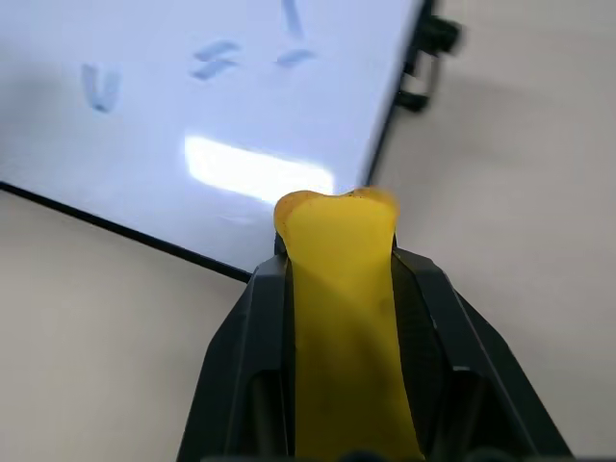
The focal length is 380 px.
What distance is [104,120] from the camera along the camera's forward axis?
19.9 centimetres

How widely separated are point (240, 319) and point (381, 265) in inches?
1.55

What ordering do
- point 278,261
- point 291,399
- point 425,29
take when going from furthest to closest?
point 425,29 → point 278,261 → point 291,399

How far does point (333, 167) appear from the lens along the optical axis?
17.1 centimetres

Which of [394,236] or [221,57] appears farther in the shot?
[221,57]

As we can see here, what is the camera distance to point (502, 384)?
6.1cm

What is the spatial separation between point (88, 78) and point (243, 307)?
0.632 feet

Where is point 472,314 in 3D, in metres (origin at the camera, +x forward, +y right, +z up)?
(0.070, 0.031, -0.015)

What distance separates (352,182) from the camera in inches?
6.64

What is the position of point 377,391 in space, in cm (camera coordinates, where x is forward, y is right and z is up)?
(8.6, 1.7, -3.6)

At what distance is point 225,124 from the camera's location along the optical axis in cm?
18.3

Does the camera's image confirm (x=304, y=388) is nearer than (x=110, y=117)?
Yes

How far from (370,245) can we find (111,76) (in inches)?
7.11

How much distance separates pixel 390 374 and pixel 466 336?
0.028 metres

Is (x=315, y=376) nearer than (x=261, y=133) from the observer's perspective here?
Yes

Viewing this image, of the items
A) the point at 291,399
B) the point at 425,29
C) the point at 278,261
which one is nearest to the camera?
the point at 291,399

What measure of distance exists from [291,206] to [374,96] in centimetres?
9.5

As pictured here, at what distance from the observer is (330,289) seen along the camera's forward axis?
92 mm

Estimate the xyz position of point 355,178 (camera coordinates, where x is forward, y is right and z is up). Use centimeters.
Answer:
(16.8, 2.3, 2.3)

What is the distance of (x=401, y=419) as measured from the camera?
0.275 feet

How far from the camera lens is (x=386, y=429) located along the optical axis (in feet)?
0.275

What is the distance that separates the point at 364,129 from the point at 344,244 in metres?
0.091

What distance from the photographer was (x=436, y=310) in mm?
69
